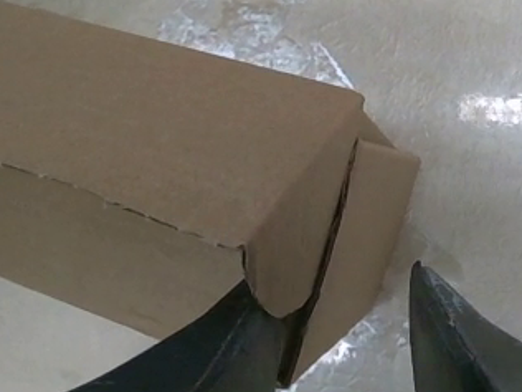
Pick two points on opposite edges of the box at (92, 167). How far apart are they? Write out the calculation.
True size ≈ 6.9 cm
Endpoints: (49, 294), (138, 36)
Apparent size = √((138 - 49)² + (294 - 36)²) = 273 px
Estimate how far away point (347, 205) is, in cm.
15.1
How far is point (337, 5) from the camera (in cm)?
24.7
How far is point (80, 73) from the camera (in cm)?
13.7
